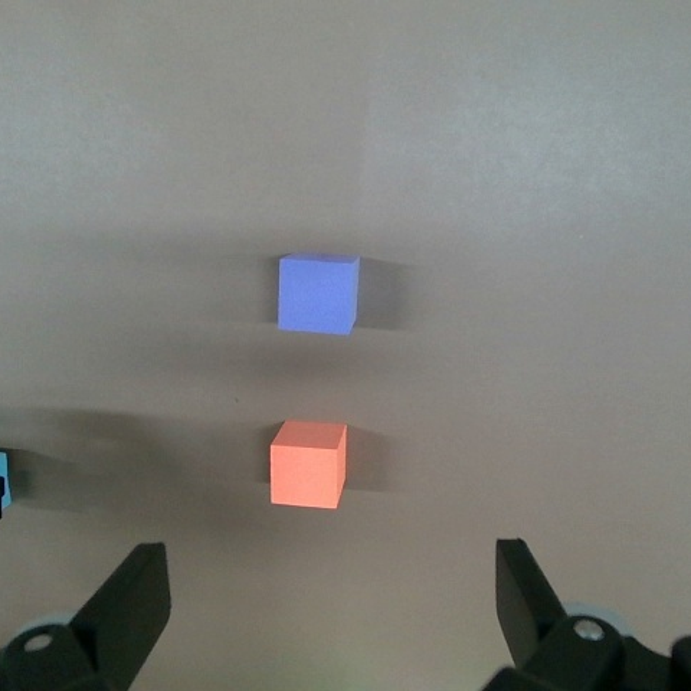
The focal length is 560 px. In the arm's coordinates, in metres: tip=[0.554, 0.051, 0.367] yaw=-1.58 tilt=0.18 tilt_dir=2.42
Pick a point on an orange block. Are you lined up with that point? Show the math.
Orange block: at (305, 449)
Spot straight below the gripper: (401, 312)
Offset right in the image ≈ -0.081 m
Offset up in the image ≈ -0.115 m
Image right, in the arm's axes = (cos(yaw), sin(yaw)) = (cos(-1.58), sin(-1.58)) = (-0.009, -1.000)
Image up, in the arm's axes = (-sin(yaw), cos(yaw)) = (1.000, -0.009)
Move = offset right * image right + offset up * image up = -0.081 * (-0.009, -1.000) + (-0.115) * (1.000, -0.009) = (-0.114, 0.082) m
Goal = tip + move = (0.554, 0.051) + (-0.114, 0.082) = (0.440, 0.133) m
Distance to move = sqrt((-0.114)^2 + 0.082^2) = 0.140 m
Lined up (within 0.02 m)? 0.140 >= 0.02, so no
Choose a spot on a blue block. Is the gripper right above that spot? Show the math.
Blue block: at (318, 284)
Spot straight below the gripper: (401, 312)
Offset right in the image ≈ -0.063 m
Offset up in the image ≈ 0.035 m
Image right, in the arm's axes = (cos(yaw), sin(yaw)) = (cos(-1.58), sin(-1.58)) = (-0.009, -1.000)
Image up, in the arm's axes = (-sin(yaw), cos(yaw)) = (1.000, -0.009)
Move = offset right * image right + offset up * image up = -0.063 * (-0.009, -1.000) + 0.035 * (1.000, -0.009) = (0.036, 0.063) m
Goal = tip + move = (0.554, 0.051) + (0.036, 0.063) = (0.590, 0.114) m
Distance to move = sqrt(0.036^2 + 0.063^2) = 0.073 m
Lined up (within 0.02 m)? 0.073 >= 0.02, so no
